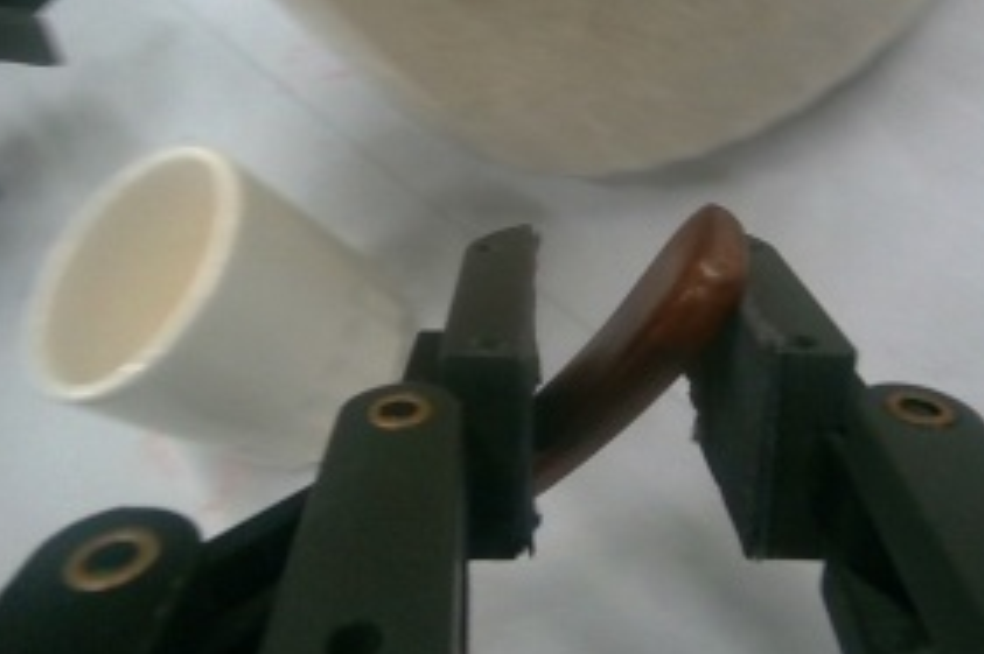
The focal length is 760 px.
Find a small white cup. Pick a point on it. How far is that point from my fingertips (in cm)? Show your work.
Where the fingertips would meet: pixel (605, 291), depth ≈ 11.2 cm
Small white cup: pixel (218, 323), depth ≈ 15.4 cm
Forward = object depth - fingertip depth = 15.4 - 11.2 = 4.2 cm
Right of the fingertips ≈ -7.5 cm
Down from the fingertips ≈ 0.9 cm
Distance = sqrt(forward^2 + right^2 + down^2) = sqrt(4.2^2 + (-7.5)^2 + 0.9^2) = 8.6 cm
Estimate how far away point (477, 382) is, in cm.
7.5
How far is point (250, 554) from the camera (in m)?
0.062
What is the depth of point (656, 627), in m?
0.149
